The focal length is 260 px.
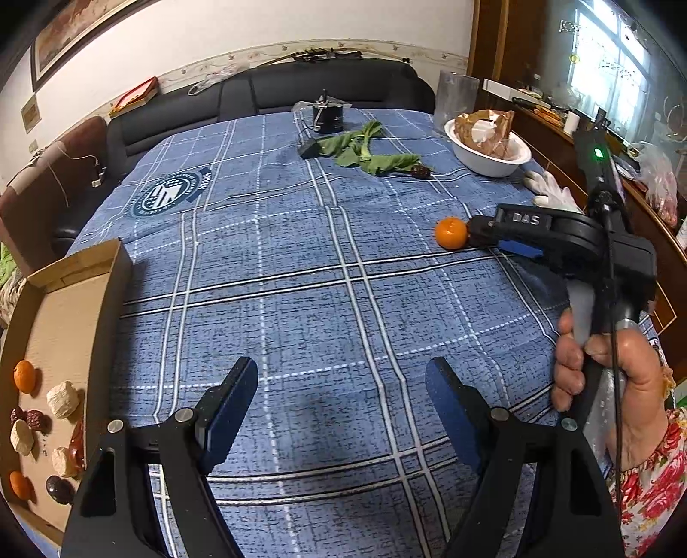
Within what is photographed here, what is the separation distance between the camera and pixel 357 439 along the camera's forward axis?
140mm

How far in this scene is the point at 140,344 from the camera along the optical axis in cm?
17.1

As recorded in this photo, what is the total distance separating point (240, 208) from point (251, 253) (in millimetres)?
83

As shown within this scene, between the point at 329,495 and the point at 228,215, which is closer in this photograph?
the point at 329,495

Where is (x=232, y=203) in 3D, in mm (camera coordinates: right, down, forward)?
(-131, -102, 287)

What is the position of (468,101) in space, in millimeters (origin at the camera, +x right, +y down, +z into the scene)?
(243, -359, 370)

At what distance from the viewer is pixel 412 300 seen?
0.672 ft

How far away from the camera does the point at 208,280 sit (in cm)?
21.5

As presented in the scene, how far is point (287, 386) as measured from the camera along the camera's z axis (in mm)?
160

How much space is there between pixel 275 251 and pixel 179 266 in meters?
0.10

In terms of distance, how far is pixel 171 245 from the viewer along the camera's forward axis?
0.24 m

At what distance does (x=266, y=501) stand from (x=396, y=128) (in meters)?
0.59

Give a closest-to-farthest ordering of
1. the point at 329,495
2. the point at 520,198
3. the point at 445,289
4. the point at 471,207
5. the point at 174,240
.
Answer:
the point at 329,495, the point at 445,289, the point at 174,240, the point at 471,207, the point at 520,198

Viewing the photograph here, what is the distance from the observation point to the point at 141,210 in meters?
0.29

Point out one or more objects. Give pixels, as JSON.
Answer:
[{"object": "cardboard box", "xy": [82, 275]}]

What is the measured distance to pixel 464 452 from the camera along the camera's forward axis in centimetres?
6.8

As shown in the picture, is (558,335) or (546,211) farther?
(558,335)

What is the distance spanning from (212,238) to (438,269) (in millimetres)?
219
